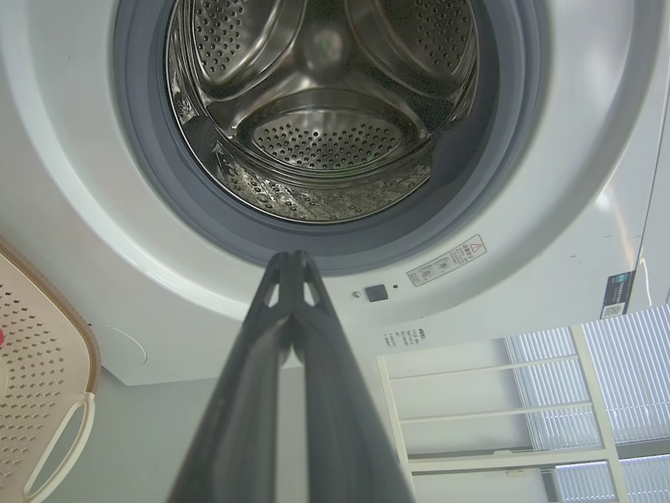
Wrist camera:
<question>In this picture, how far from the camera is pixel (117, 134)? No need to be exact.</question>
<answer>29 cm</answer>
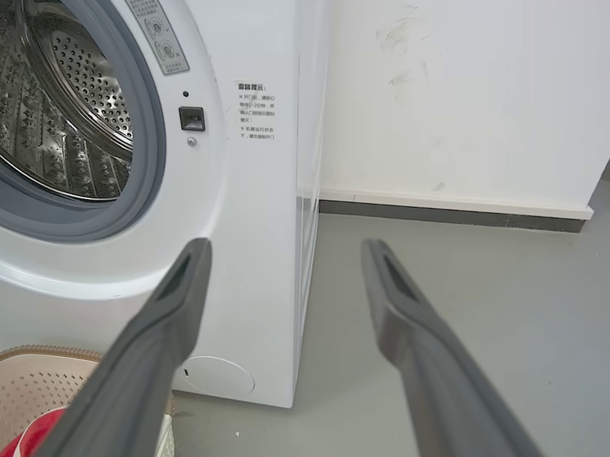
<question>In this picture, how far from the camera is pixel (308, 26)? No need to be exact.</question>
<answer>33 cm</answer>
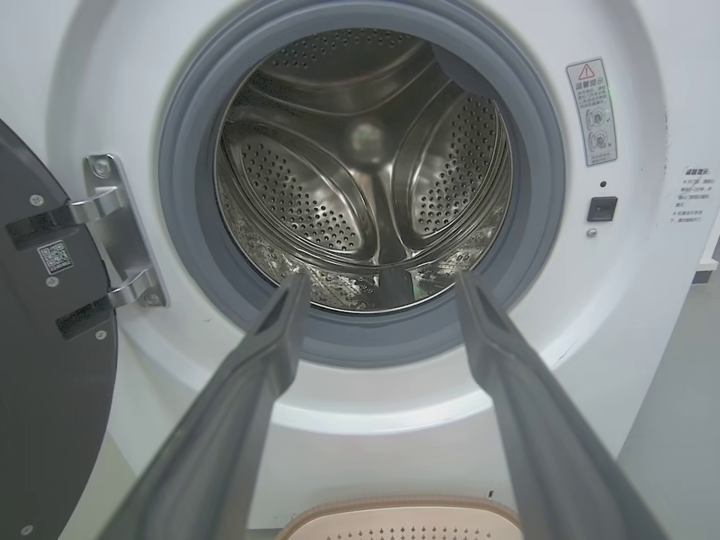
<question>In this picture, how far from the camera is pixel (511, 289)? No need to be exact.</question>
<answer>34 cm</answer>
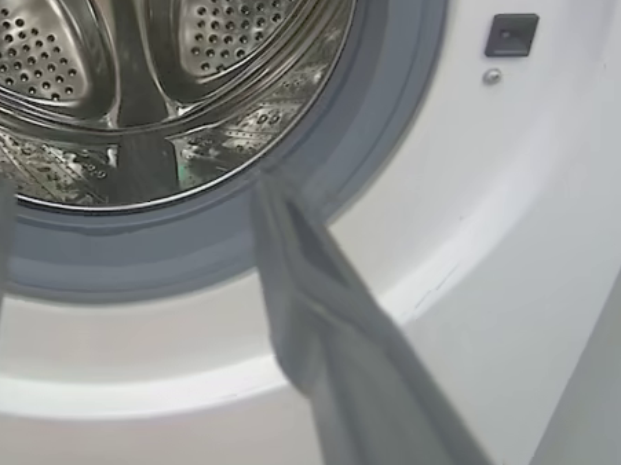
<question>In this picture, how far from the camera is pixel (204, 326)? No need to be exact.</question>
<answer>43 cm</answer>
